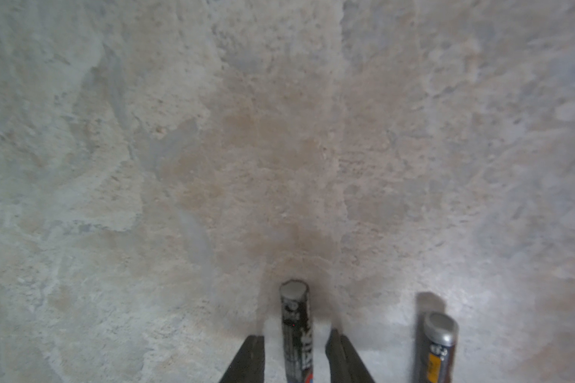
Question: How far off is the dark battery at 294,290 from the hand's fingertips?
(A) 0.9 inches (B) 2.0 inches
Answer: A

